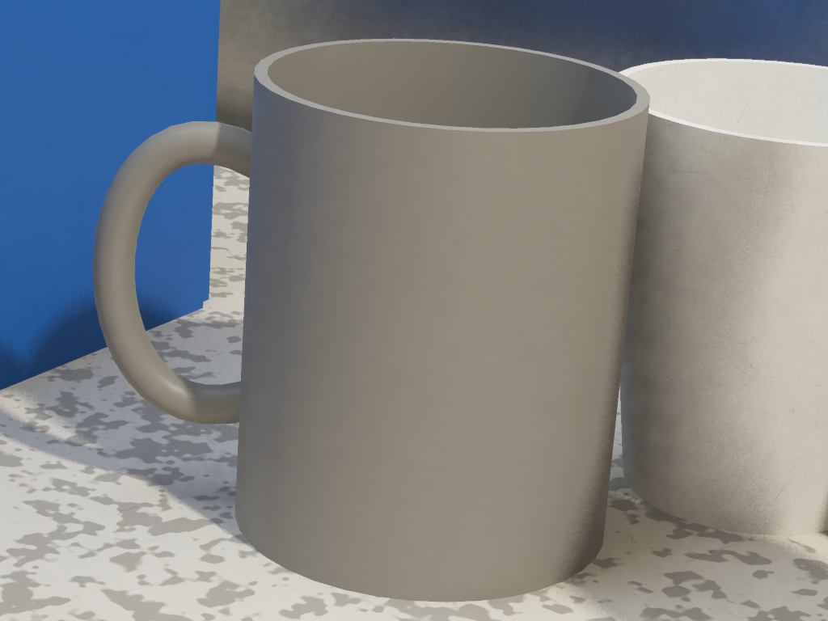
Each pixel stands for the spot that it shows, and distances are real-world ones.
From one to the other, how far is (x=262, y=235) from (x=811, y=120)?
168 mm

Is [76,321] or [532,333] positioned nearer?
[532,333]

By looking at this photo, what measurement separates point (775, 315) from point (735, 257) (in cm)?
1.7

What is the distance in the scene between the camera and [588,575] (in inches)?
19.83

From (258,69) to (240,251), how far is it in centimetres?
23.5

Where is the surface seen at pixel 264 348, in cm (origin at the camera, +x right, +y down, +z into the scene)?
(-3.4, 0.9, 48.9)

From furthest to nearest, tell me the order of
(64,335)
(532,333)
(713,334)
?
(64,335) → (713,334) → (532,333)

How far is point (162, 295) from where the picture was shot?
64.5cm

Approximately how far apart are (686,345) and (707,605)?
0.065m

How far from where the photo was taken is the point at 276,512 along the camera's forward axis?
1.623 ft

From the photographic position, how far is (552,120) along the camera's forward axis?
0.529m

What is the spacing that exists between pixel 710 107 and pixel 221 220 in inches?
9.38

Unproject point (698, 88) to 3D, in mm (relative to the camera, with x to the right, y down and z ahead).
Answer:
(75, -59, 566)

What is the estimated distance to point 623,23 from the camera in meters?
0.761

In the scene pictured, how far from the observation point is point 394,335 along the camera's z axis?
465mm

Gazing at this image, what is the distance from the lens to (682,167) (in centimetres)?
50.1

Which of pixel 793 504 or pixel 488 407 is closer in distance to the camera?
pixel 488 407

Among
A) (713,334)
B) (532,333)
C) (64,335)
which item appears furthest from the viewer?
(64,335)

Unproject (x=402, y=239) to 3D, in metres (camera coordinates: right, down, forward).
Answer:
(-0.003, -0.015, 0.458)

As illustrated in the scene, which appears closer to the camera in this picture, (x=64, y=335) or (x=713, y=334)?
(x=713, y=334)

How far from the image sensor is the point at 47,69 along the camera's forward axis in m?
0.575

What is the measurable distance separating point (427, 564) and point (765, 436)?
3.72 inches

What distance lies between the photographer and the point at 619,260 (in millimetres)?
484
